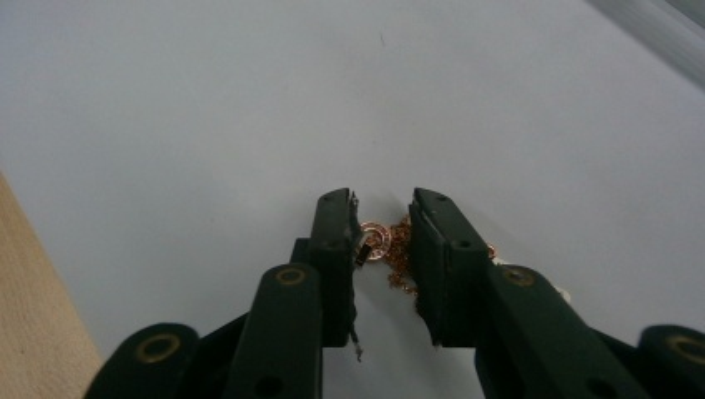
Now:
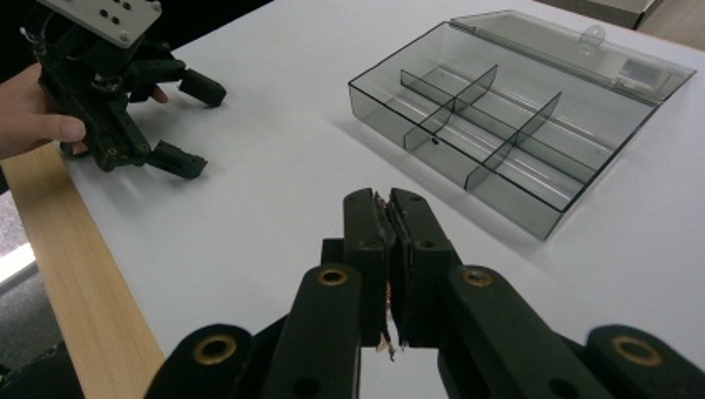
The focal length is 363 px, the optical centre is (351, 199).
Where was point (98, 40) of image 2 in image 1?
out of view
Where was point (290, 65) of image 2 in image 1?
out of view
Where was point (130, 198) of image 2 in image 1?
out of view
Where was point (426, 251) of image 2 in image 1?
on the gripper
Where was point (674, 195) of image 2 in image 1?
out of view
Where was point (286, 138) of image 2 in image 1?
out of view
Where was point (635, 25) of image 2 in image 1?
out of view
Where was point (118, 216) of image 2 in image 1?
out of view
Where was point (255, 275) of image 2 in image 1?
[223, 107]
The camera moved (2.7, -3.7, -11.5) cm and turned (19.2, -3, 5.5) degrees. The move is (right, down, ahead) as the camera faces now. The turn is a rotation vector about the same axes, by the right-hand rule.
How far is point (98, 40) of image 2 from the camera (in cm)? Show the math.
Match in image 1: out of view, so can't triangulate
Depth by eye ≈ 24.5 cm
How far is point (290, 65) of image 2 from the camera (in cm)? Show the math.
Match in image 1: out of view, so can't triangulate
Depth by eye ≈ 39.1 cm
